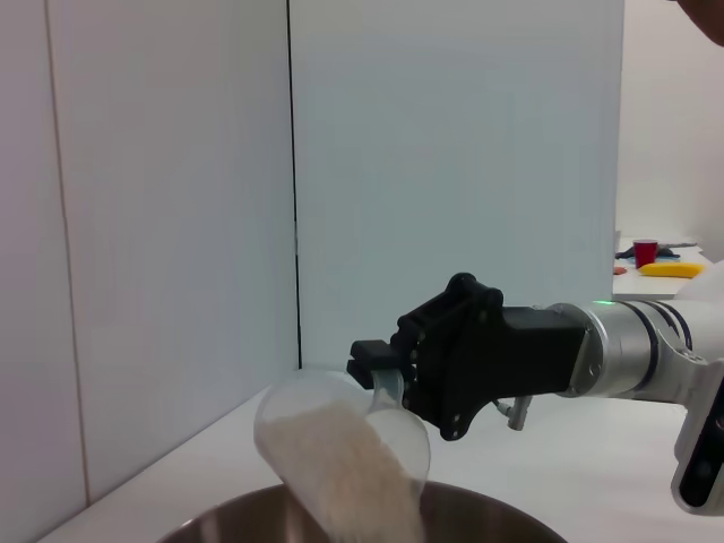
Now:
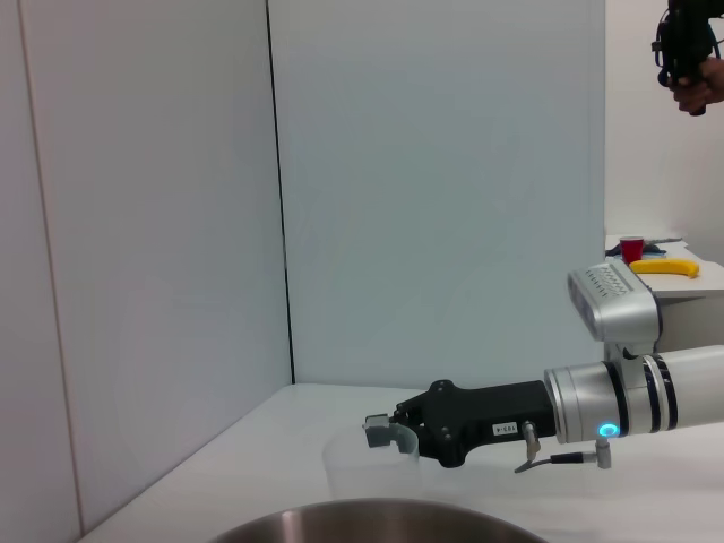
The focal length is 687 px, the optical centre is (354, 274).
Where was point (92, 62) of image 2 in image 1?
[112, 44]
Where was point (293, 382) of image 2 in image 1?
[300, 368]
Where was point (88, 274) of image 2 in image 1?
[102, 252]
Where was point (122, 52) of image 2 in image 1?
[142, 35]
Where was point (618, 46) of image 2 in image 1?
[639, 48]
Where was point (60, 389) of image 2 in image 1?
[70, 363]
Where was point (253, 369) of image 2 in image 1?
[260, 354]
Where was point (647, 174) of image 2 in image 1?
[663, 178]
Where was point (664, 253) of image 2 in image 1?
[678, 257]
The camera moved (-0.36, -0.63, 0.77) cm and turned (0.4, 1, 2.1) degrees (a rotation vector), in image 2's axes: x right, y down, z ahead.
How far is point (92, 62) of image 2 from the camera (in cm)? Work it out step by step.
Same point in image 1: (112, 44)
Lens distortion: small
Corrected for the turn = (112, 44) rotated by (-0.4, -1, -2.1) degrees = (91, 57)
Parallax in y = 57 − 62 = -5 px, too small to triangulate
Depth ≈ 57.5 cm
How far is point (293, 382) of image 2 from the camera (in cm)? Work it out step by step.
Same point in image 1: (300, 368)
Lens distortion: small
Corrected for the turn = (300, 368) rotated by (-0.4, -1, -2.1) degrees = (291, 375)
Parallax in y = 375 − 382 = -7 px, too small to triangulate
Depth ≈ 94.9 cm
